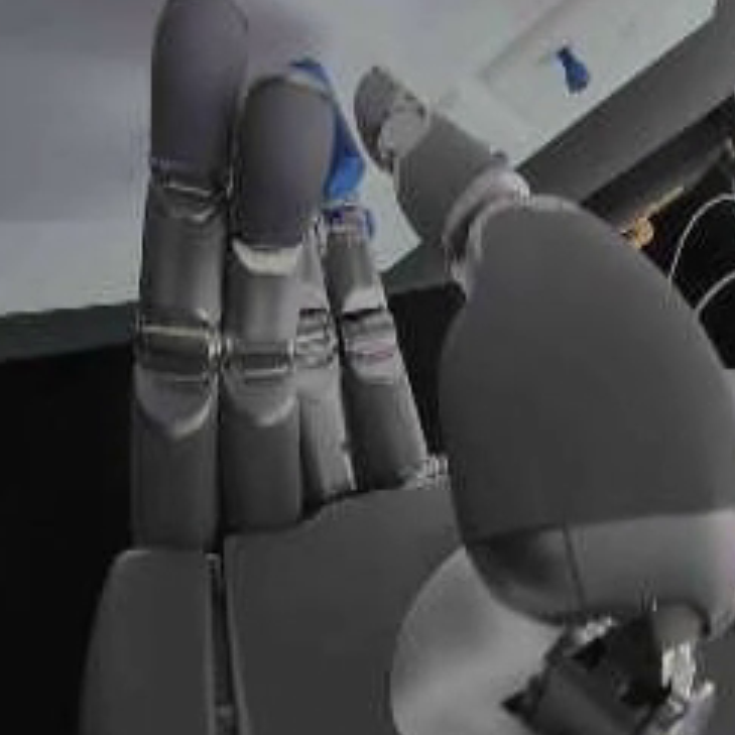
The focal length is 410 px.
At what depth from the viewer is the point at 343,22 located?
12.3 centimetres

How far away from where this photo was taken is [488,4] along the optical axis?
0.133m

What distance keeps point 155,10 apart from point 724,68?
0.562 metres

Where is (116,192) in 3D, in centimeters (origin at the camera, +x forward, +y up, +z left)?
(15.7, 5.5, 11.4)

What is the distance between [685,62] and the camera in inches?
9.91

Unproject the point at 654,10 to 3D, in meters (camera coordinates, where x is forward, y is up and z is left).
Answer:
(0.159, 0.164, -0.170)

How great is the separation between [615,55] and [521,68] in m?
0.086

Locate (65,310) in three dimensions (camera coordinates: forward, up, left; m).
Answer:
(0.227, 0.018, 0.196)

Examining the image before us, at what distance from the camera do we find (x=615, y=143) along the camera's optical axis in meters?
0.396

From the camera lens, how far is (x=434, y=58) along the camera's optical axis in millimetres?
156

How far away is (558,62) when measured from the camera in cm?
18.3

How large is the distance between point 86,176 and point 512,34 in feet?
0.653

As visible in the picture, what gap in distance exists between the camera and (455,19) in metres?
0.137

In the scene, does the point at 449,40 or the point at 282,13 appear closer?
the point at 282,13

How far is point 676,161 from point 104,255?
1491mm

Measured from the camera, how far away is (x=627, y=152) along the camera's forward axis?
458 millimetres

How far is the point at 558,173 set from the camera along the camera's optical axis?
41.5 cm

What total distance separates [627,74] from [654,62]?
1.62 inches

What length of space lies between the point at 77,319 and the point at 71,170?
14.6cm
